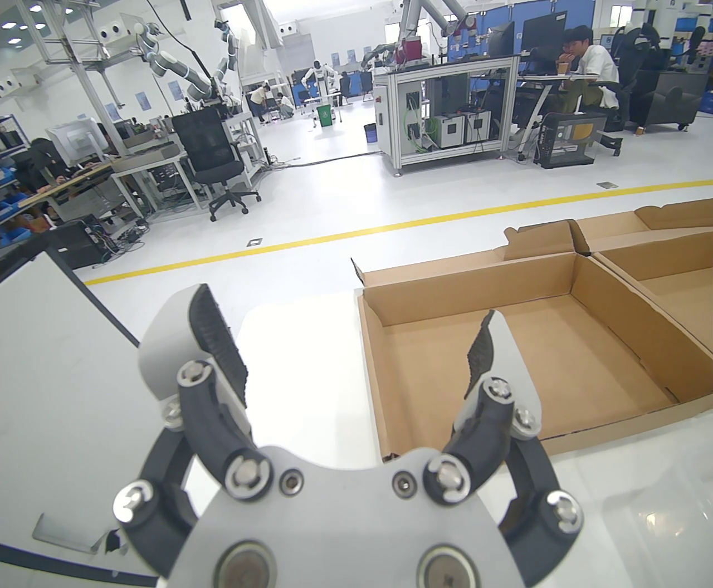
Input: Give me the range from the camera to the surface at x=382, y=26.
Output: 4425 mm
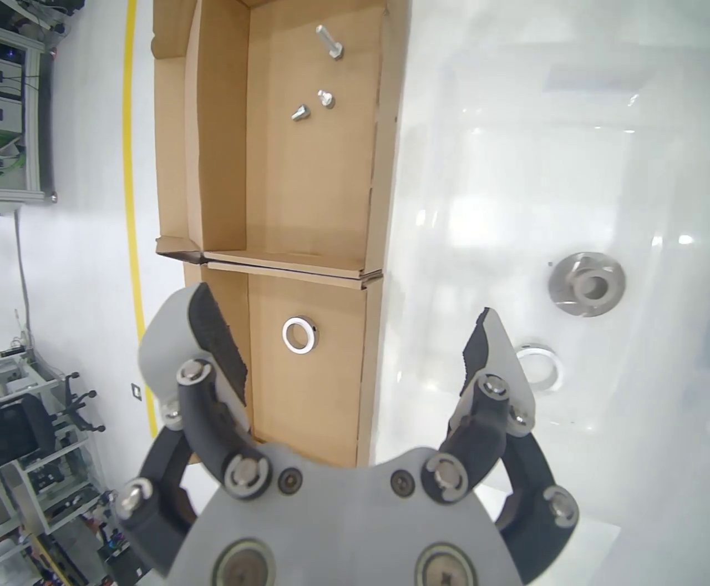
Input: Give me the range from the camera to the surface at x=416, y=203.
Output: 270 mm
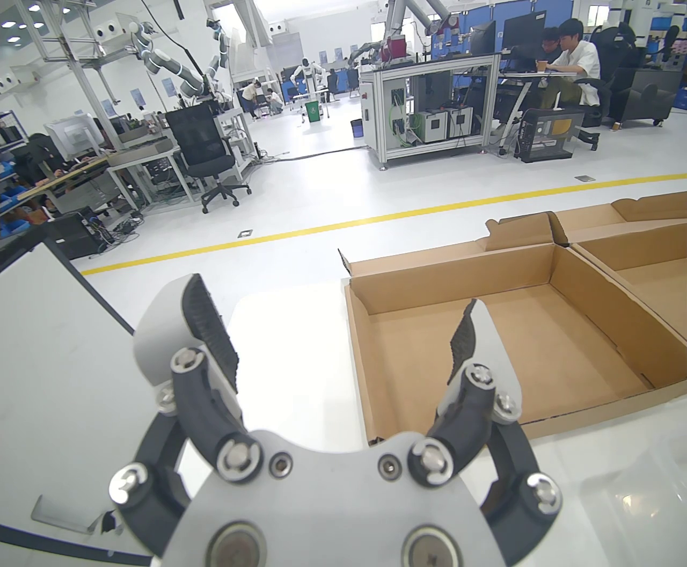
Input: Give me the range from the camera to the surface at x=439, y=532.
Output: 49 mm
